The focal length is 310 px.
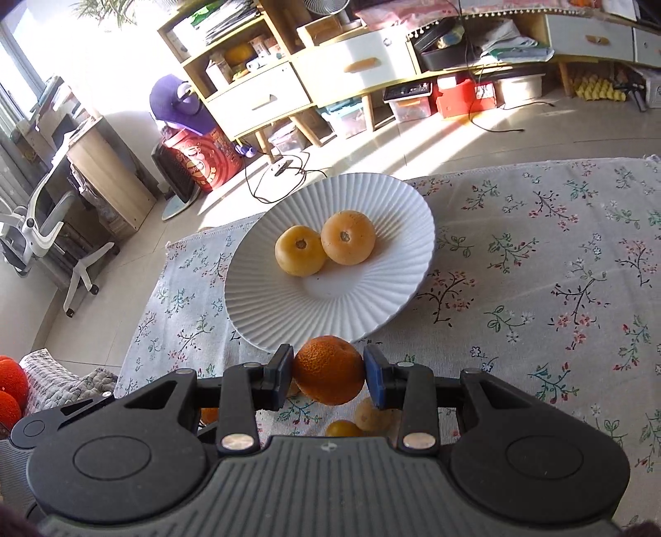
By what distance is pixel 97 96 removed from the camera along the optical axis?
3.578 feet

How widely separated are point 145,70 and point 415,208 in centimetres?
157.0

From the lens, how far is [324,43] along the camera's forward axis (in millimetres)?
768

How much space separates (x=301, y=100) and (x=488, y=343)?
1.044 m

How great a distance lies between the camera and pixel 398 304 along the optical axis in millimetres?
212

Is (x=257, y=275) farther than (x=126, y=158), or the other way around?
(x=126, y=158)

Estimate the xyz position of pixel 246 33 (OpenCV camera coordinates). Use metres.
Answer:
(-0.302, -0.914, 0.836)

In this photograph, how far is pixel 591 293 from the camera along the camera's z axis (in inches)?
6.96

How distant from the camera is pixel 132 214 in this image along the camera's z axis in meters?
1.526

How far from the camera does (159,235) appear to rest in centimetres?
134.8

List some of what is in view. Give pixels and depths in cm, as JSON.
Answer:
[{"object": "mandarin", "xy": [329, 368], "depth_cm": 12.3}]

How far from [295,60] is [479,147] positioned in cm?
65.4

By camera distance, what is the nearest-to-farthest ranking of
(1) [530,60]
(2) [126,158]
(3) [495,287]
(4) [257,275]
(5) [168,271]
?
(3) [495,287]
(4) [257,275]
(5) [168,271]
(1) [530,60]
(2) [126,158]

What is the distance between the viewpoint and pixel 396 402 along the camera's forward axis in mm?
96

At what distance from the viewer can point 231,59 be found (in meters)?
0.911

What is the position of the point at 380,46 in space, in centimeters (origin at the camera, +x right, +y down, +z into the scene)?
(16.8, -74.8, 76.2)

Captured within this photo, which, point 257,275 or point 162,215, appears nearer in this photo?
point 257,275

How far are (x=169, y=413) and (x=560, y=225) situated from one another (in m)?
0.312
